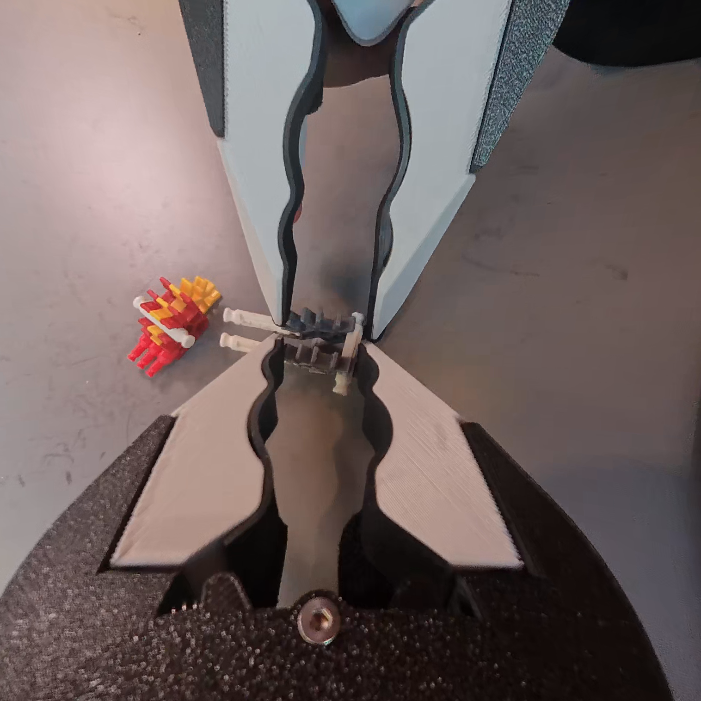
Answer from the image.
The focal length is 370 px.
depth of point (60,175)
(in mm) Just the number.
209

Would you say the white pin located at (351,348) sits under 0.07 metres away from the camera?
No

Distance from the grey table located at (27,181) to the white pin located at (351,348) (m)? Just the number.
0.215

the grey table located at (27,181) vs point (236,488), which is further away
grey table located at (27,181)

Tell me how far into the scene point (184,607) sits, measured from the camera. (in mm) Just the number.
56

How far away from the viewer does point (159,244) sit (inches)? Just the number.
7.5

